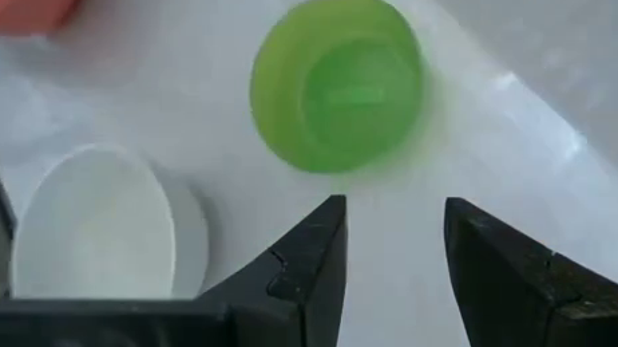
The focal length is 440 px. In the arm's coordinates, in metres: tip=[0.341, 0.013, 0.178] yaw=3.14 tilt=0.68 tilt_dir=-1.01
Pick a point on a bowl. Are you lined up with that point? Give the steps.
Bowl: at (113, 236)
Where the gripper would land, going straight down: (486, 222)
Offset right in the picture ≈ -0.311 m
Offset up in the picture ≈ -0.011 m
Picture right, in the arm's axes = (cos(yaw), sin(yaw)) = (cos(3.14), sin(3.14)) = (-1.000, 0.002)
Picture up, in the arm's axes = (-sin(yaw), cos(yaw)) = (-0.002, -1.000)
Move = offset right × picture right + offset up × picture up = -0.311 × (-1.000, 0.002) + (-0.011) × (-0.002, -1.000) = (0.311, 0.010) m
Target = tip + move = (0.341, 0.013) + (0.311, 0.010) = (0.652, 0.023) m
Length of the move = √(0.311² + 0.010²) = 0.311 m
Lined up (within 0.02 m)? 0.311 ≥ 0.02, so no
